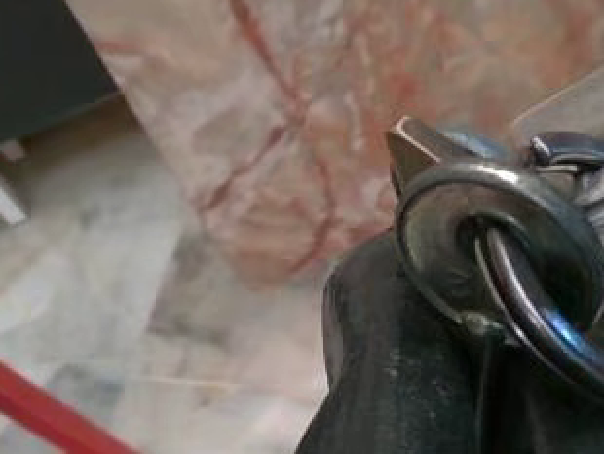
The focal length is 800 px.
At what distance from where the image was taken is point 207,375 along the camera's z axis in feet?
3.975

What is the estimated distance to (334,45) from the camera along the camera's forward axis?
31.96 inches

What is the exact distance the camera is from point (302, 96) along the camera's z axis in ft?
2.735

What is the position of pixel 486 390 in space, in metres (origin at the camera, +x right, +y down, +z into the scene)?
(0.017, 0.015, 0.070)

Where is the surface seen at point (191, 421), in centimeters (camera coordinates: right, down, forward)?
(-15.5, 27.9, 115.7)

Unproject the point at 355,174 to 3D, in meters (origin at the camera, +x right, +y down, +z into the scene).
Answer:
(0.062, -0.059, 0.901)

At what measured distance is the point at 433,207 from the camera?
0.233 feet

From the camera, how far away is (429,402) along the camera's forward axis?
6.4cm

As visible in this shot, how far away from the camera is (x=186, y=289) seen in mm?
1364

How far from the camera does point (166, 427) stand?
1.165 meters

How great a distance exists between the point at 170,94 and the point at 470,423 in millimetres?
759

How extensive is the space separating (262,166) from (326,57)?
0.136 m

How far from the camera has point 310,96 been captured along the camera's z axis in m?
0.836

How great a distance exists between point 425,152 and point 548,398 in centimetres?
2.6

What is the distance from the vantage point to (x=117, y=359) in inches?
51.29

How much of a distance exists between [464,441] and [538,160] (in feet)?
0.100

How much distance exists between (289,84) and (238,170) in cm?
10.8
